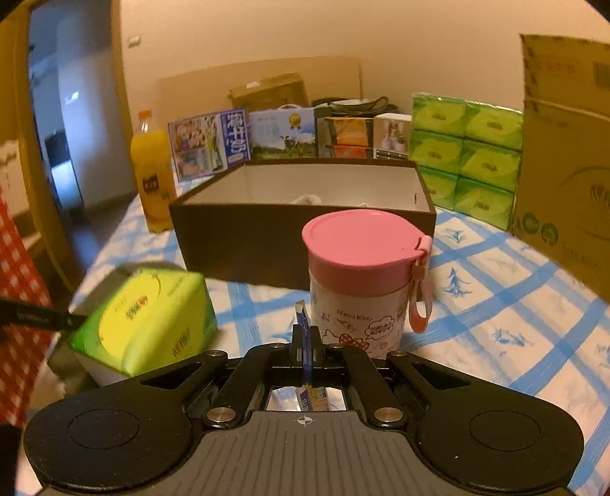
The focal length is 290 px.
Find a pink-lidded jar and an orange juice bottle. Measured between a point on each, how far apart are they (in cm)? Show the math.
Pink-lidded jar: at (367, 257), depth ~ 18.1 cm
Orange juice bottle: at (151, 159), depth ~ 50.2 cm
Offset across the image ~ 41.5 cm
Depth offset = 50.2 - 18.1 = 32.1 cm
Distance = sqrt(offset across the image**2 + depth offset**2) = sqrt(41.5**2 + 32.1**2) = 52.5 cm
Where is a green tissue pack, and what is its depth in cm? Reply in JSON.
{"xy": [483, 162], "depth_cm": 46.4}
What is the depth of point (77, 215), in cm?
242.3
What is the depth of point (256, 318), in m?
0.331
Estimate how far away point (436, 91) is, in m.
1.104
